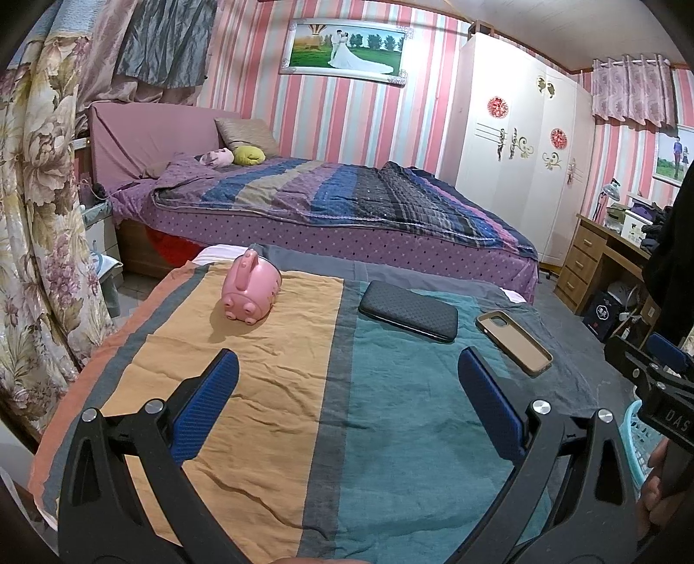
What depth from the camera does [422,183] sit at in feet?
6.358

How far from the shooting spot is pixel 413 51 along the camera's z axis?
2.004 meters

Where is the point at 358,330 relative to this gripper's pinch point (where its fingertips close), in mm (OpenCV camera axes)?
(16, 40, 234)

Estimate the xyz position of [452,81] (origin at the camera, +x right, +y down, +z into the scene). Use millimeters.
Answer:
(1119, -2061, 2118)

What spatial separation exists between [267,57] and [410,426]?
129.78 inches

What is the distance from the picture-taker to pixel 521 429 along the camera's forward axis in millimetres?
55

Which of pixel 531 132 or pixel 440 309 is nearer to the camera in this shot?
pixel 440 309

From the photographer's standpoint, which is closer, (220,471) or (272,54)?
(220,471)

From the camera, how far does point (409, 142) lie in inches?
98.43

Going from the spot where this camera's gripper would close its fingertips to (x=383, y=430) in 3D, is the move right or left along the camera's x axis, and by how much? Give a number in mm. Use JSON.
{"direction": "right", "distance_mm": 37}

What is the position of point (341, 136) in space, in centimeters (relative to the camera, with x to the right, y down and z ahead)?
(-5.4, -145.5, 253.9)

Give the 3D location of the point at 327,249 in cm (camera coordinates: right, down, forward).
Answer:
(-6.9, -9.7, 96.2)

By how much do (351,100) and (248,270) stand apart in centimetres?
272.8

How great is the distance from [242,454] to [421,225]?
898 mm

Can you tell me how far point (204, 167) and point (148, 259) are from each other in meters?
0.587

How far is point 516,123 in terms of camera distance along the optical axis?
1.759 meters

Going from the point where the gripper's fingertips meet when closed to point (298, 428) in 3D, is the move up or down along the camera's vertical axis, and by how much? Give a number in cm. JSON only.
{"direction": "down", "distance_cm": 10.9}

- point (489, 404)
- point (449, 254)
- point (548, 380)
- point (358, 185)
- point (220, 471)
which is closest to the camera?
point (489, 404)

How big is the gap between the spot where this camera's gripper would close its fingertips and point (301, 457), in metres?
0.145

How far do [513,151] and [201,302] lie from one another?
2567 millimetres

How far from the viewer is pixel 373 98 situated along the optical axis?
231.5 cm

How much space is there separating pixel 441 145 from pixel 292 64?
6.009 ft

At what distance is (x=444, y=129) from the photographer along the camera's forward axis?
238.7 centimetres

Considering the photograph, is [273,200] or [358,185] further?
[358,185]

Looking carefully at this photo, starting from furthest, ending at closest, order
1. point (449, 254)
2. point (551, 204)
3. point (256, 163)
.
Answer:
point (551, 204), point (256, 163), point (449, 254)

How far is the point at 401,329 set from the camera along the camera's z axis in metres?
0.378

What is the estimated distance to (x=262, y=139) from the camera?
2.330 meters
